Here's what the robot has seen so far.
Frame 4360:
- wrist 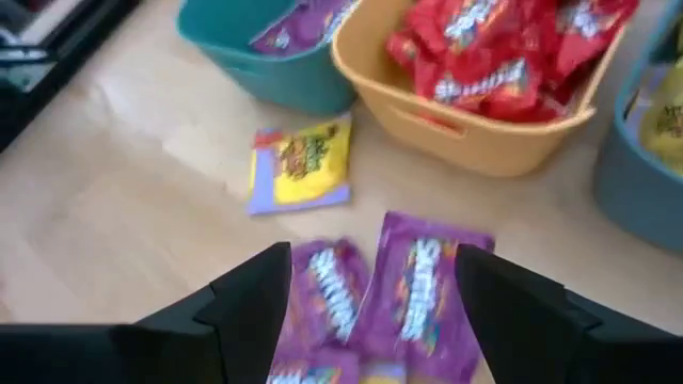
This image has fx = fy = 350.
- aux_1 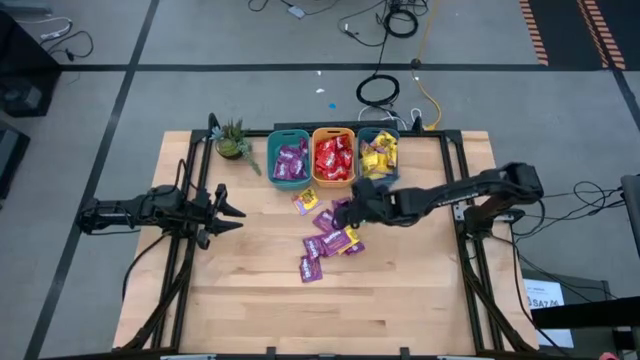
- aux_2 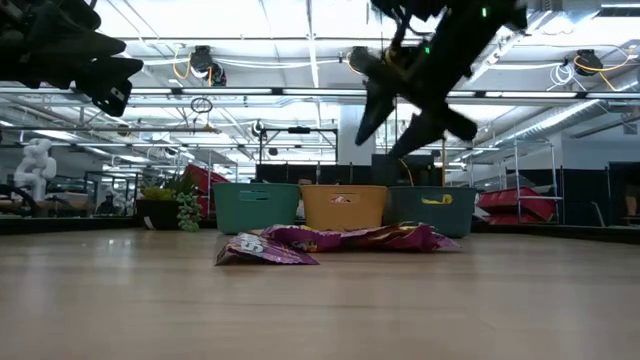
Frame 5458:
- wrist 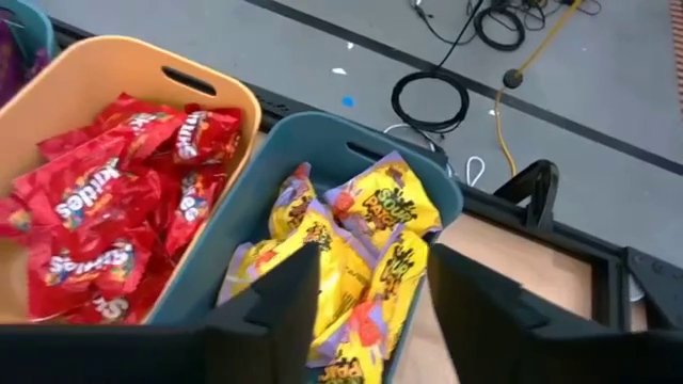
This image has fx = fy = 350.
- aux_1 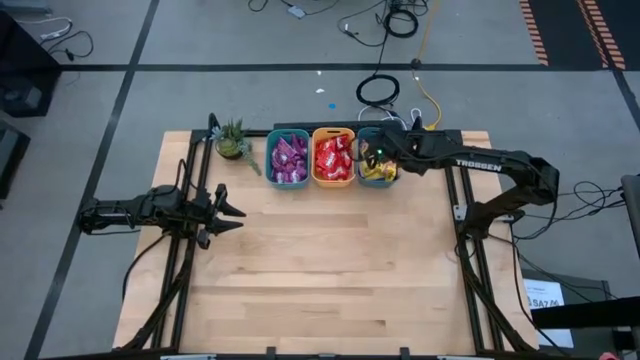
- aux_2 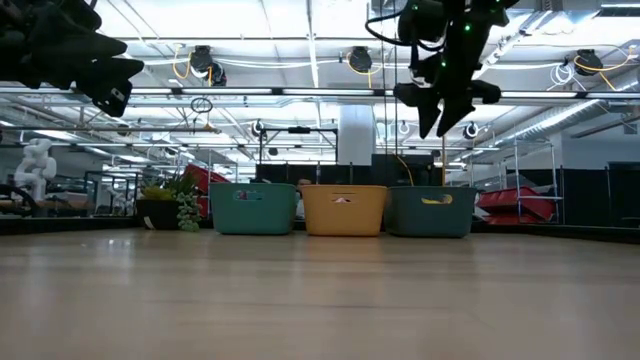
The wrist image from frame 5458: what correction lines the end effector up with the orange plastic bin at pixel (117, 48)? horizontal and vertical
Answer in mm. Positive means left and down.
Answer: (178, -67)
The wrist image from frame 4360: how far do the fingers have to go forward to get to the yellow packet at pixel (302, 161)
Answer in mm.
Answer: 155
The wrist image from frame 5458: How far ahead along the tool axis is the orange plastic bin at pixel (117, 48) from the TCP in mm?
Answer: 180
